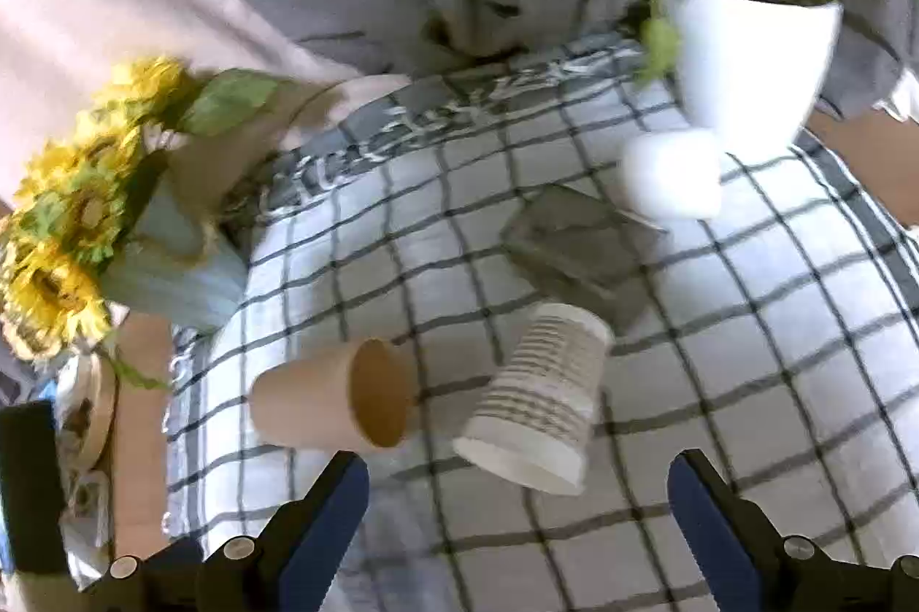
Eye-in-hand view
To fit around the patterned cup at (541,397), the fingers should spread 0.056 meters.
The estimated depth of the tan cup at (333,397) from the camera is 0.235 meters.
A ruler laid along the patterned cup at (541,397) would read about 0.101 meters.
The picture puts the white plant pot at (752,54) at a depth of 0.220 meters.
